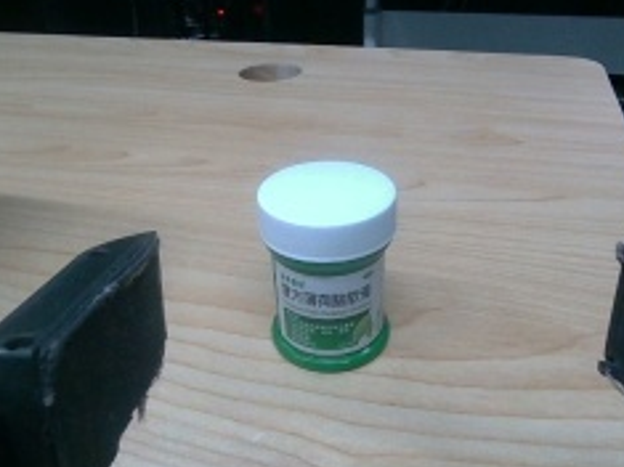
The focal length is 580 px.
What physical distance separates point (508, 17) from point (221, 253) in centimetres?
150.5

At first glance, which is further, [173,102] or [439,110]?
[173,102]

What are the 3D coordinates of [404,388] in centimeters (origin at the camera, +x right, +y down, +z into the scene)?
(2.8, 4.7, 17.5)

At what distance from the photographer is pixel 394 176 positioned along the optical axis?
0.976ft

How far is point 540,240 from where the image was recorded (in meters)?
0.243

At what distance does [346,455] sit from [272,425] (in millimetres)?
23

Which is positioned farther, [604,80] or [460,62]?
[460,62]

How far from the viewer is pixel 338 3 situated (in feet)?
6.657

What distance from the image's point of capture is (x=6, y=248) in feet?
0.833

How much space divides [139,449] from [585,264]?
0.177 meters

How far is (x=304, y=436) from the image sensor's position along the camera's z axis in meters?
0.161

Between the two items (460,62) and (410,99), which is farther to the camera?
(460,62)

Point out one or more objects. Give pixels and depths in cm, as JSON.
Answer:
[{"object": "jar", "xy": [325, 266], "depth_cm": 16.1}]

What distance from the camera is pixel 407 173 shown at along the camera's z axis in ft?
0.987

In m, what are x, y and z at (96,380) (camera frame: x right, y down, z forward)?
(-0.028, 0.019, 0.075)

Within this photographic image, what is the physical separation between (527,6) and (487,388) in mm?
1965

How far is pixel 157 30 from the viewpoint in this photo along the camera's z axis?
2.097 m

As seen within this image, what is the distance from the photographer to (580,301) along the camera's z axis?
20.7 cm
